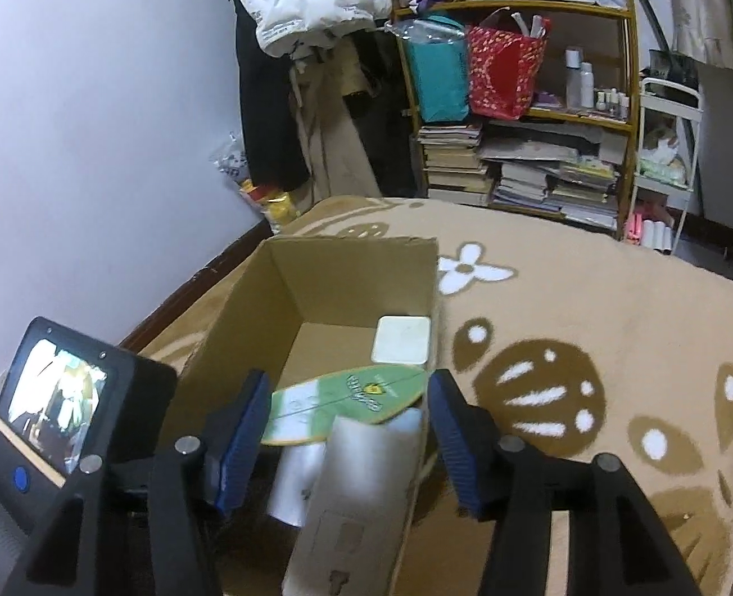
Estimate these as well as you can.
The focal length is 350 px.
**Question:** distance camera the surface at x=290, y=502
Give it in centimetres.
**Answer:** It's roughly 18.7cm from the lens.

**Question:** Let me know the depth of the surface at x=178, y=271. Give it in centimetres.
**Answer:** The camera is 112.2cm from the surface at x=178, y=271.

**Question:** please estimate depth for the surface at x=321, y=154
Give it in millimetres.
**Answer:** 1071mm or so.

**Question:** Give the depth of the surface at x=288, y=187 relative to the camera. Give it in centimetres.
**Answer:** About 109.5cm.

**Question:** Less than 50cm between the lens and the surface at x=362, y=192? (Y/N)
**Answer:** N

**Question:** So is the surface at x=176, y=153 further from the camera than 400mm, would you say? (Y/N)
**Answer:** Y

